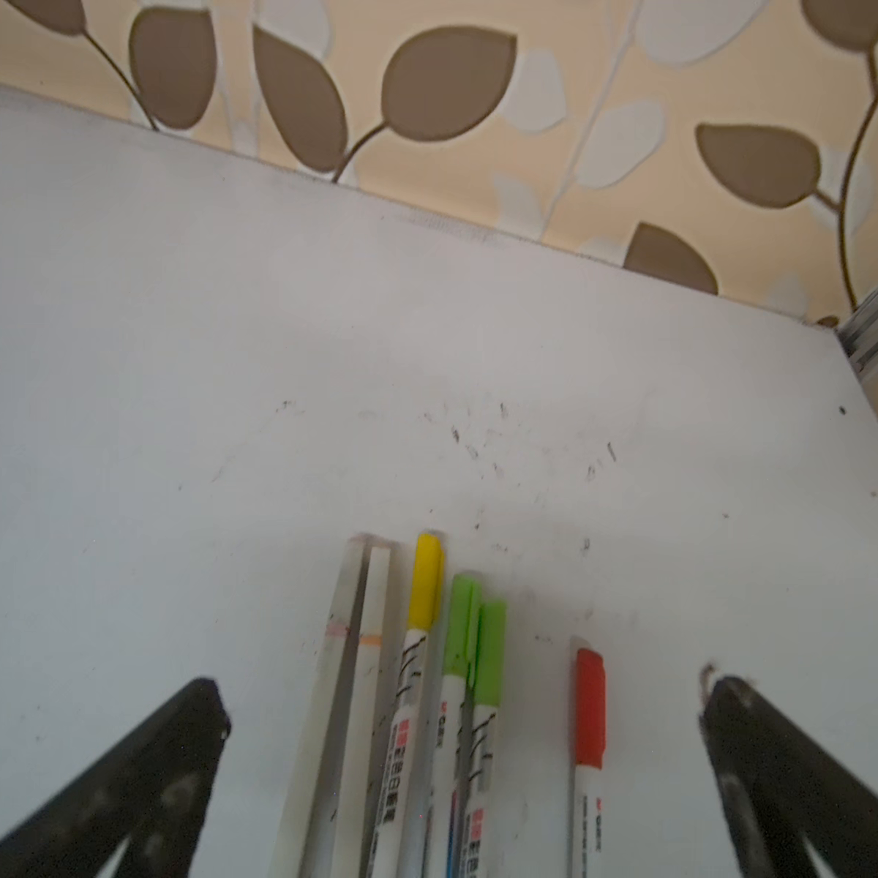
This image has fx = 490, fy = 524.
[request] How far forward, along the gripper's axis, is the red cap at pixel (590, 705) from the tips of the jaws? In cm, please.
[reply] 7.3 cm or so.
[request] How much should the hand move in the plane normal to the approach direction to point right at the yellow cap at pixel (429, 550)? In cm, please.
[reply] Move the gripper 1.4 cm to the left and 6.5 cm down.
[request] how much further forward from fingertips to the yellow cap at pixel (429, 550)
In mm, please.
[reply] About 120 mm, forward only.
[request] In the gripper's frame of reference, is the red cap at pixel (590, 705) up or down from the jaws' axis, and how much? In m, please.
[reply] For the arm to point straight at the red cap at pixel (590, 705), its up/down shift in the tool frame is 0.103 m down.
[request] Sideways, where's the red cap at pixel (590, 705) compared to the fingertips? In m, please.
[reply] It comes to 0.054 m to the right.
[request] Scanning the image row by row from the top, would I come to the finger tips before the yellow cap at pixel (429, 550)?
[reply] No.
